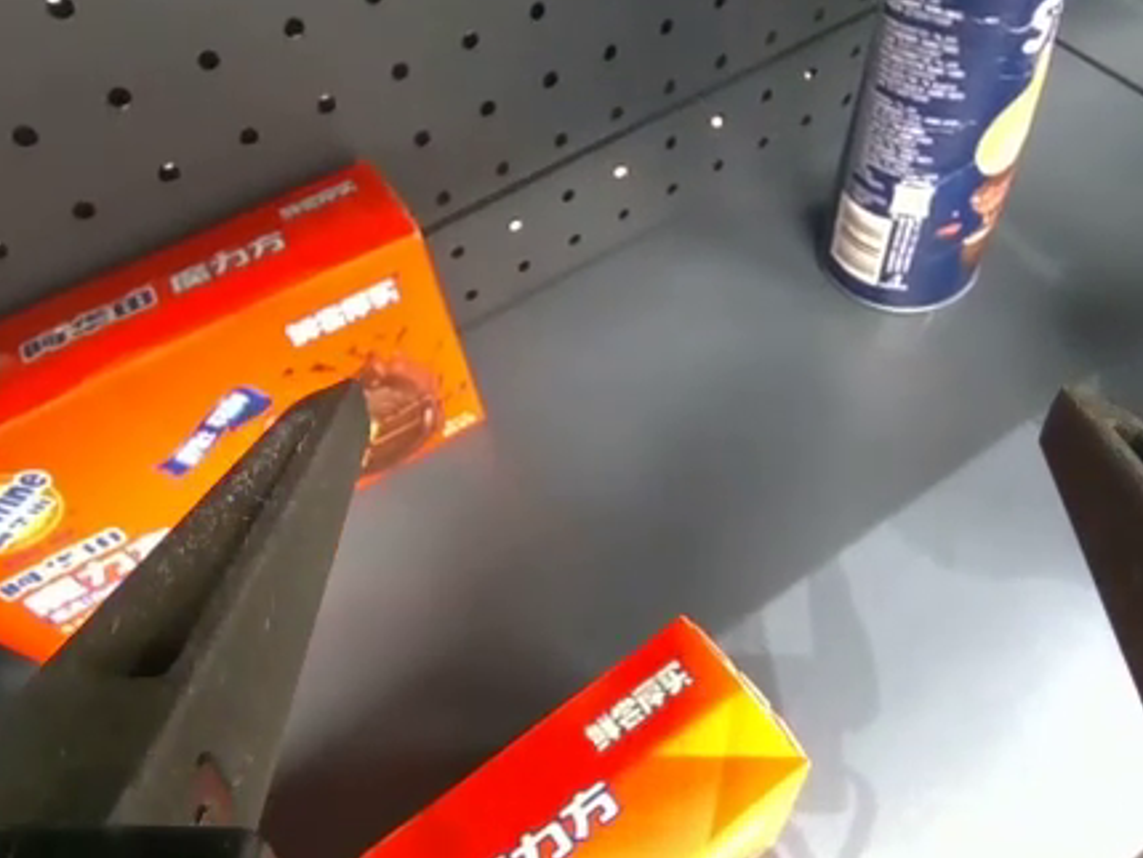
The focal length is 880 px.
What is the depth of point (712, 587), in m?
0.29
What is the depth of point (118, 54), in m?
0.22
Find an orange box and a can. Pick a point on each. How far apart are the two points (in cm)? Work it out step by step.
Orange box: at (6, 464), depth: about 22.9 cm
Can: at (952, 78), depth: about 26.3 cm
Offset across the image: about 28.8 cm
Depth offset = 26.3 - 22.9 = 3.4 cm
Distance = sqrt(offset across the image^2 + depth offset^2) = sqrt(28.8^2 + 3.4^2) = 29.0 cm
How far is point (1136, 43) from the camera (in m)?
0.44
